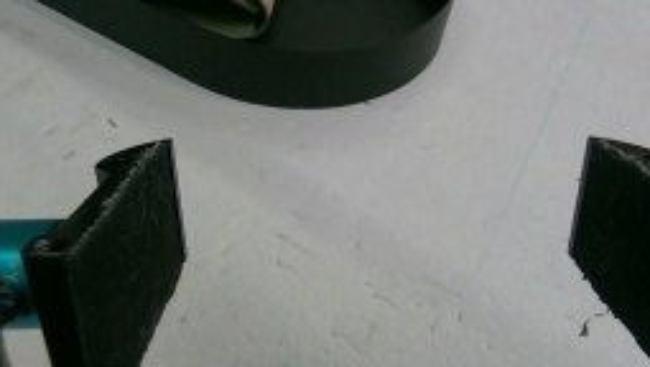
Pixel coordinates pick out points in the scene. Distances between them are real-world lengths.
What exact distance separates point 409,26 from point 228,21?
89 mm

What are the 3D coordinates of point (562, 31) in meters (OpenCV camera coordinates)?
(0.127, -0.081, 0.296)

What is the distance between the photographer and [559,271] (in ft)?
0.639

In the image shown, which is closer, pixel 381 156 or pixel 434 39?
pixel 381 156

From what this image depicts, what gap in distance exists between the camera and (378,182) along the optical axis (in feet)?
0.696

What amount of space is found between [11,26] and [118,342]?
0.214 meters

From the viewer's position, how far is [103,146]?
0.677ft

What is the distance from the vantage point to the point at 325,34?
267 millimetres

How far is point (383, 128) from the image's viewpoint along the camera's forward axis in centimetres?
23.2

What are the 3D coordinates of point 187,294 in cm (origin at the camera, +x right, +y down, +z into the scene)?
(-4.3, 3.5, 17.3)

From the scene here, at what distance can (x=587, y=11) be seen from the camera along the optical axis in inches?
12.34

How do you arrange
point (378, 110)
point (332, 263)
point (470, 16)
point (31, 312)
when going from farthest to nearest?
point (470, 16)
point (378, 110)
point (332, 263)
point (31, 312)

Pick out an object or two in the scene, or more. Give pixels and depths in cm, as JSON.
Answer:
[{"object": "tray", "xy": [355, 62], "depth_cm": 22.1}]

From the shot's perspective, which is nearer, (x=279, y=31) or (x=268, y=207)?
(x=268, y=207)

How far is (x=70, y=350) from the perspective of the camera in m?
0.073

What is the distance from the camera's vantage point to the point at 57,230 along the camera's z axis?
7.6cm

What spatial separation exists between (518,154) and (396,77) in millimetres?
61

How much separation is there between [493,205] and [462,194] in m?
0.012
